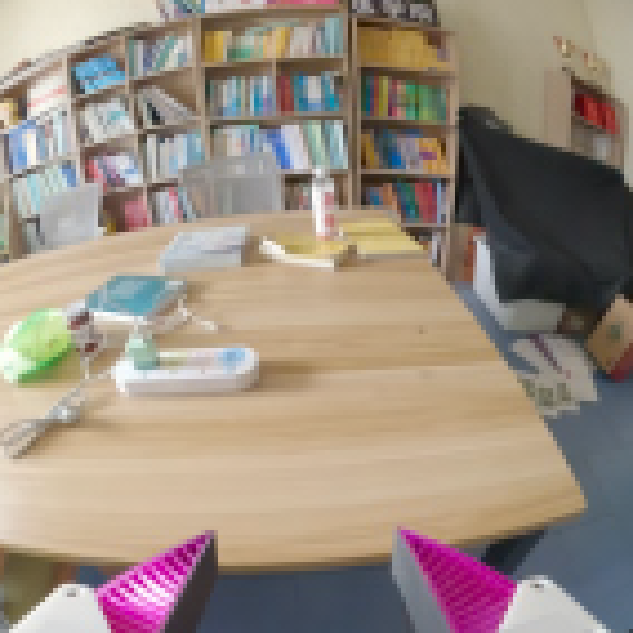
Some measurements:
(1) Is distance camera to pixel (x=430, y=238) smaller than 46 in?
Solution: No.
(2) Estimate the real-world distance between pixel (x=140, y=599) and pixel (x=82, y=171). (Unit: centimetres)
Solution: 258.5 cm.
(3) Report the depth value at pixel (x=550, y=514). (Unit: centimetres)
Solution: 35.7 cm.
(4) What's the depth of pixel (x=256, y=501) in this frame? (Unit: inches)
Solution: 15.6 in.
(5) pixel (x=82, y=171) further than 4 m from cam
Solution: No.
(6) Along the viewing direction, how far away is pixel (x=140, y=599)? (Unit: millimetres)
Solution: 83 mm.
